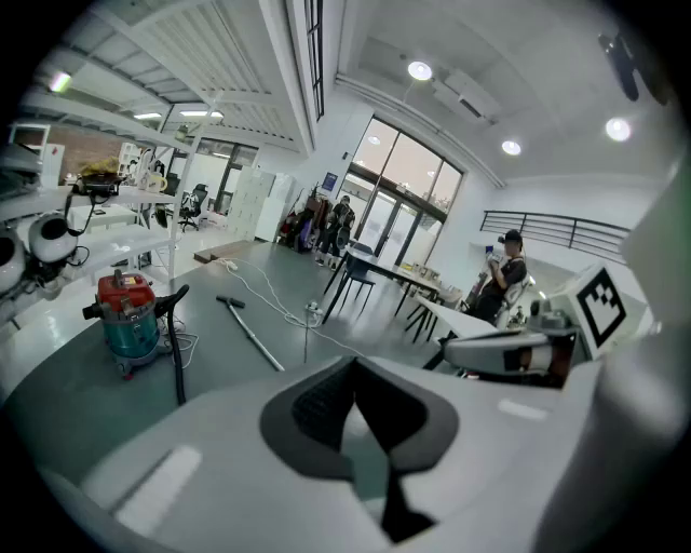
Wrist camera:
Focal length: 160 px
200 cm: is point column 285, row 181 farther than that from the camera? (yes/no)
yes

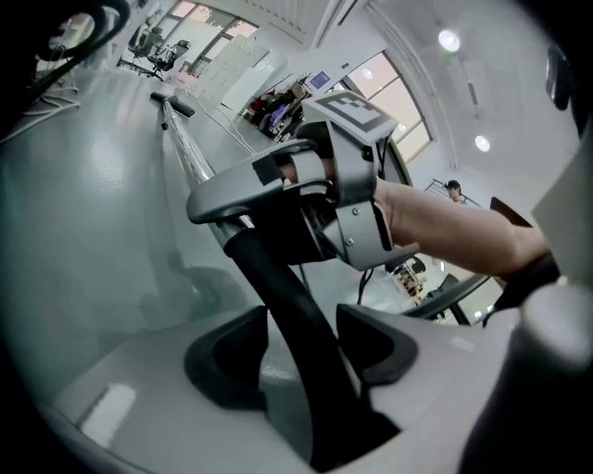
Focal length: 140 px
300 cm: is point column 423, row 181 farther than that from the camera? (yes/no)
yes

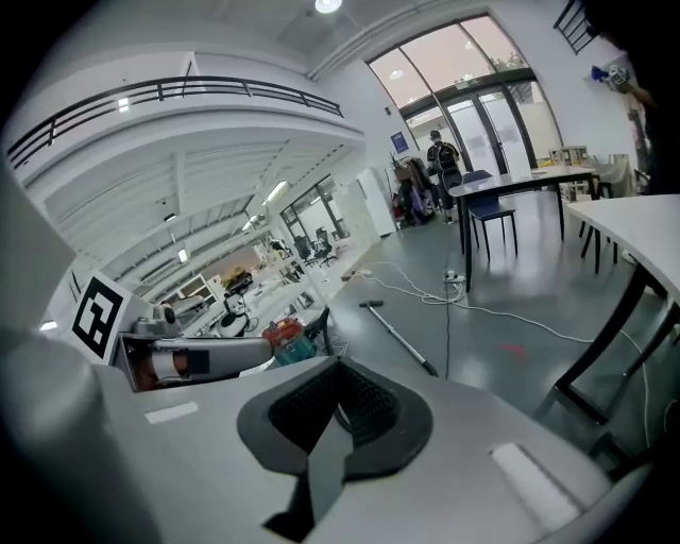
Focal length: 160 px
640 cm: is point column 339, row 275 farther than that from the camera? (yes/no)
no

